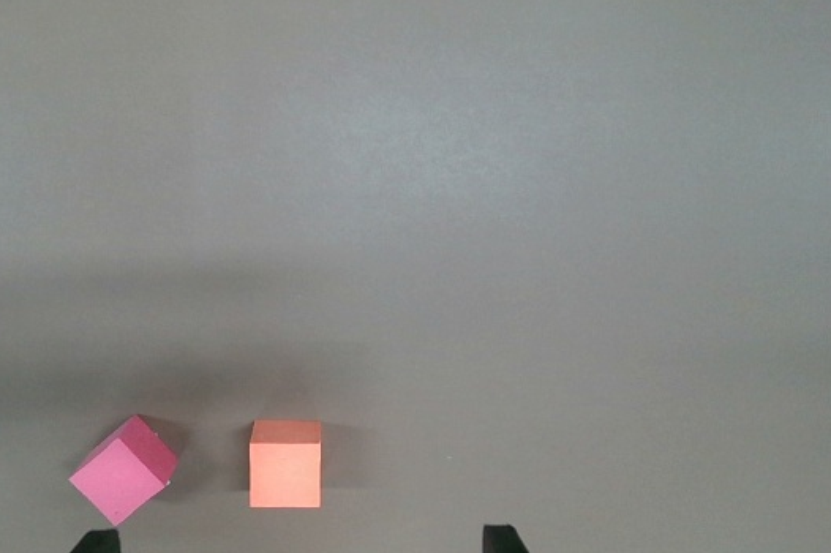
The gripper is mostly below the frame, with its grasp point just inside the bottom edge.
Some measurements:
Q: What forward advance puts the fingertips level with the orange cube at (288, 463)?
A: 13.9 inches
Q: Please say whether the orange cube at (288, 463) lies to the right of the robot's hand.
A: no
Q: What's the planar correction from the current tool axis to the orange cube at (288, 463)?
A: 1.3 inches left / 4.3 inches down
